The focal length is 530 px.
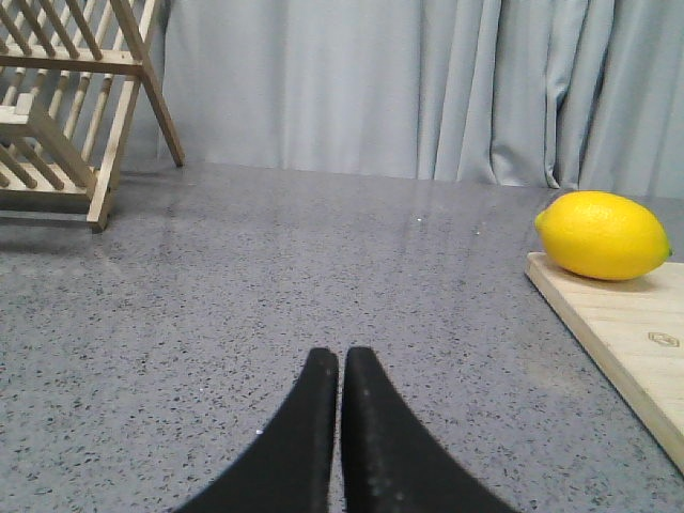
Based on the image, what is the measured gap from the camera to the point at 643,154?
77.2 cm

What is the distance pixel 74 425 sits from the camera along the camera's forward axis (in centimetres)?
24.1

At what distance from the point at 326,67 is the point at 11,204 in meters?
0.429

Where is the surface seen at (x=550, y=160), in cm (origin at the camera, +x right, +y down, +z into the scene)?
(29.5, -10.5, 75.0)

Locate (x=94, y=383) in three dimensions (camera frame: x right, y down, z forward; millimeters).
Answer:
(-127, 76, 271)

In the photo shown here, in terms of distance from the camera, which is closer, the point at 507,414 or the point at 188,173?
the point at 507,414

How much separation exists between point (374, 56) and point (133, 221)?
1.286 feet

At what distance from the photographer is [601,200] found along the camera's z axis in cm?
38.0

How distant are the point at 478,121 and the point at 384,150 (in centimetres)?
13.5

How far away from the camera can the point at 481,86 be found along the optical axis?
71.1 cm

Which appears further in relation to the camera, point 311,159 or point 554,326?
point 311,159

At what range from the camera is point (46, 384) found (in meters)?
0.268

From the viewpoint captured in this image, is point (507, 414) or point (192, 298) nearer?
point (507, 414)

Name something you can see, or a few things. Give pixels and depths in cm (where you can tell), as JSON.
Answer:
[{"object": "wooden rack", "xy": [64, 107]}, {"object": "grey counter", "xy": [268, 278], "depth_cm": 40.6}]

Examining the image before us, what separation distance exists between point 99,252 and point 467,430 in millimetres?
322

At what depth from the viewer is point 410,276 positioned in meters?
0.427

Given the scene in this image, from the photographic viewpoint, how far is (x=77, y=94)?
547 mm

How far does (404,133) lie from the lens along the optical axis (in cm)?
75.1
